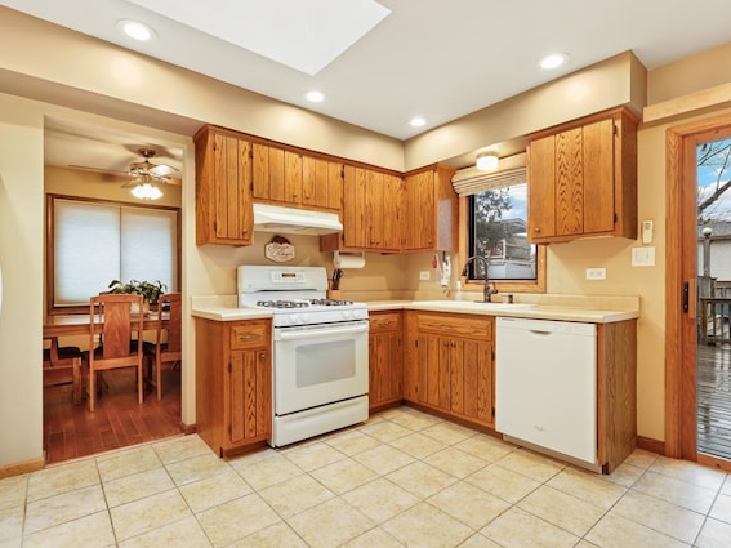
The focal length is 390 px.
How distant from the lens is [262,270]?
324 cm

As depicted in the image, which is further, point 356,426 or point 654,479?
point 356,426

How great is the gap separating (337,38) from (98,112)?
1659 millimetres

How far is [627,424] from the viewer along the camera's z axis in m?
2.55

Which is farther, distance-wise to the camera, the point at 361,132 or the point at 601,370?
the point at 361,132

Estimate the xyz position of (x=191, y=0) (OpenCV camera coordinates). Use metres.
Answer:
(-0.97, -1.52, 2.14)

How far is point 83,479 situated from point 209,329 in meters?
1.08

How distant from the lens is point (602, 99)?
8.38ft

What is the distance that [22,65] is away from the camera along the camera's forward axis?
2.08 m

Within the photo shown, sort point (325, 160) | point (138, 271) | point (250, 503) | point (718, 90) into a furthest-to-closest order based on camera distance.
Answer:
point (138, 271), point (325, 160), point (718, 90), point (250, 503)

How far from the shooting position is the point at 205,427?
2.76 metres

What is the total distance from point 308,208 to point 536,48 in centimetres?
197

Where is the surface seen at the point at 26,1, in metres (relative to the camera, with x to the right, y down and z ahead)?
(-1.74, -1.39, 1.95)

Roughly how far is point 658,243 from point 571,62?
132cm

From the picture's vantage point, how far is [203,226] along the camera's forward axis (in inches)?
114

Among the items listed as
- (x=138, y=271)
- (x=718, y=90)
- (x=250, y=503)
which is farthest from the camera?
(x=138, y=271)

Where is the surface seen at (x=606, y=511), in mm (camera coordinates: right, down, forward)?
(1188, 1171, 1948)

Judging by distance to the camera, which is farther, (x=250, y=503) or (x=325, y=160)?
(x=325, y=160)

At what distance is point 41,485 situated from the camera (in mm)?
2137

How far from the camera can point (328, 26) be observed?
2.47 m

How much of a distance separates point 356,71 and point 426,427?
2.70 meters

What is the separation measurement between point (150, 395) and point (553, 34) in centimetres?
452

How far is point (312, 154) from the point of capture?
3.34m
